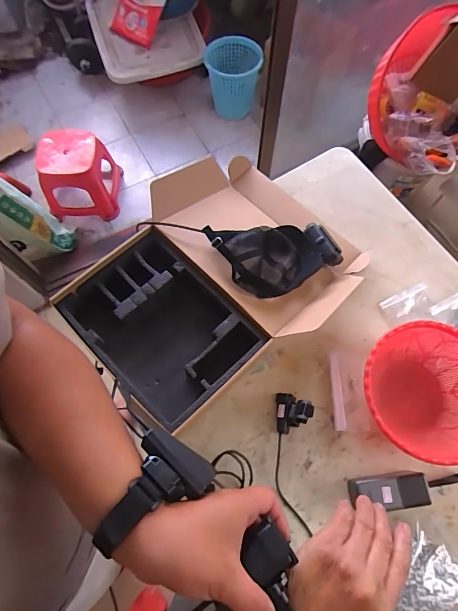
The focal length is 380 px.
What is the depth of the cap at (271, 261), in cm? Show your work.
Endpoints: (220, 254), (340, 249)
Actual size ≈ 26.3 cm
Apparent size = √((340 − 220)² + (254 − 249)²) = 120 px
Distance from the camera = focal length × actual size ÷ apparent size = 380 × 26.3 ÷ 120 = 83.3 cm
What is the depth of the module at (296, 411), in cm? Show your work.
Endpoints: (285, 393), (285, 434)
Actual size ≈ 8.1 cm
Apparent size = 434 − 393 = 41 px
Distance from the camera = focal length × actual size ÷ apparent size = 380 × 8.1 ÷ 41 = 75.1 cm
